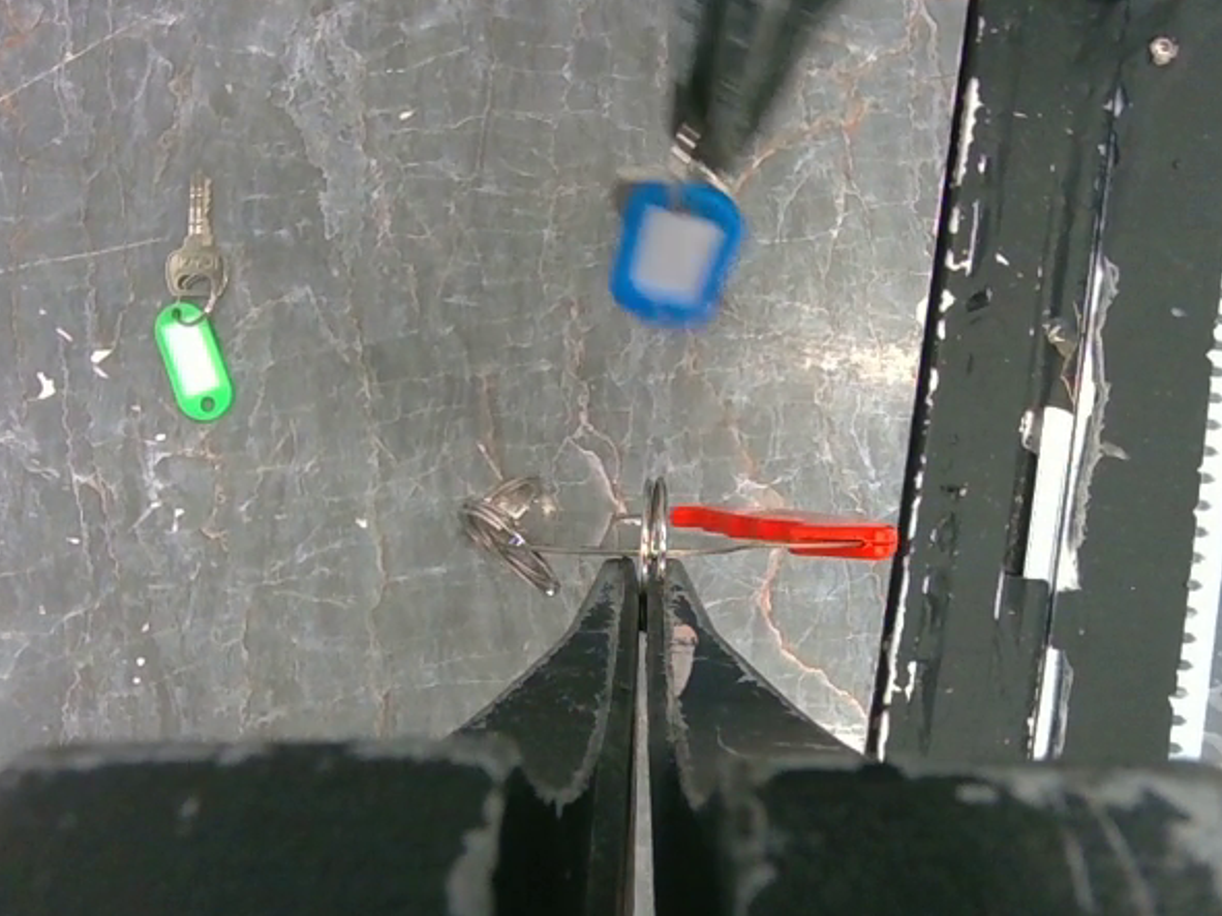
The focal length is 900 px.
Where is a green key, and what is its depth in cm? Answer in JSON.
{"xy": [187, 342], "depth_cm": 35.7}
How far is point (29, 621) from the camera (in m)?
0.354
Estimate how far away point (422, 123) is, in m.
0.367
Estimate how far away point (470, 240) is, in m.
0.364
